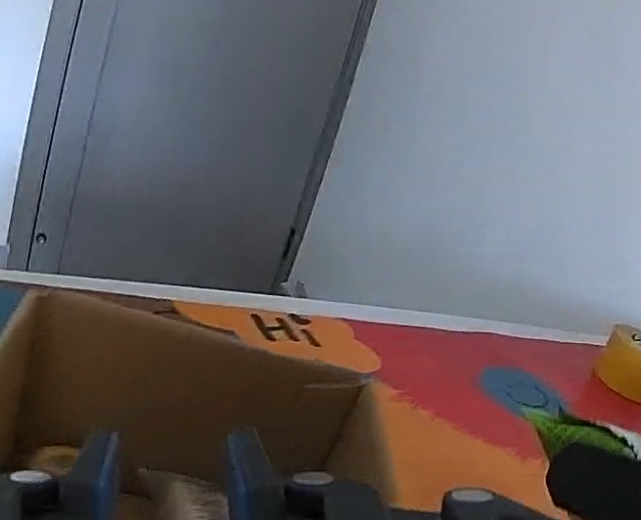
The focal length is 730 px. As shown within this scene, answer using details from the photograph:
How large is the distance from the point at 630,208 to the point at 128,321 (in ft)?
3.519

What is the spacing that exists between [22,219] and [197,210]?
0.495m

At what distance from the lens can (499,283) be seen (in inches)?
56.49

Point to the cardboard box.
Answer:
(28, 365)

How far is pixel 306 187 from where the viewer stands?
2161 mm

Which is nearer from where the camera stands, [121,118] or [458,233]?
[458,233]

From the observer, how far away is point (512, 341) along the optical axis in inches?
27.70

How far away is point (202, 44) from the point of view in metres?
1.851

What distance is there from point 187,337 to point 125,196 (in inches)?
67.94

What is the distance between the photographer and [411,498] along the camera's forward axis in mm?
416

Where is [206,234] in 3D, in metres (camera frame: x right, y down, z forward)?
(-0.330, -0.076, 2.109)

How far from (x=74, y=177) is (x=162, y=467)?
1680 millimetres

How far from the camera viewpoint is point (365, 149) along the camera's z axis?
1.949 m

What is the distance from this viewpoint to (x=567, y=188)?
130.3 cm

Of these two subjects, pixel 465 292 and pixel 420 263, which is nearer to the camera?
pixel 465 292

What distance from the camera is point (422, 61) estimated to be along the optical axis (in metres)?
1.757

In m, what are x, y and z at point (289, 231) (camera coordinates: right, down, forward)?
(-0.094, -0.087, 2.214)

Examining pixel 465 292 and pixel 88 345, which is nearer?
pixel 88 345
